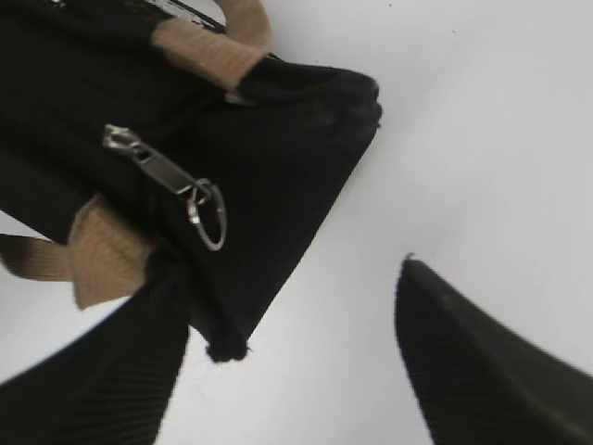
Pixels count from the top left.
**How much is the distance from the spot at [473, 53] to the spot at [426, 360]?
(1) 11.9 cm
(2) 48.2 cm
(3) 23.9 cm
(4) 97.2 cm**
(3) 23.9 cm

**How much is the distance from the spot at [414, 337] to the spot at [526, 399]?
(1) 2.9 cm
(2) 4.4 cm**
(2) 4.4 cm

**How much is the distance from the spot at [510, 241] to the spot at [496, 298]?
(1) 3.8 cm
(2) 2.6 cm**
(1) 3.8 cm

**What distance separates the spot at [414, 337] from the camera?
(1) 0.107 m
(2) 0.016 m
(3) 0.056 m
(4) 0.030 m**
(1) 0.107 m

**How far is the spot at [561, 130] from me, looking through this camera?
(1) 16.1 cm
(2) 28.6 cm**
(2) 28.6 cm

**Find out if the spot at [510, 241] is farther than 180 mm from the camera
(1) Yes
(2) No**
(1) Yes

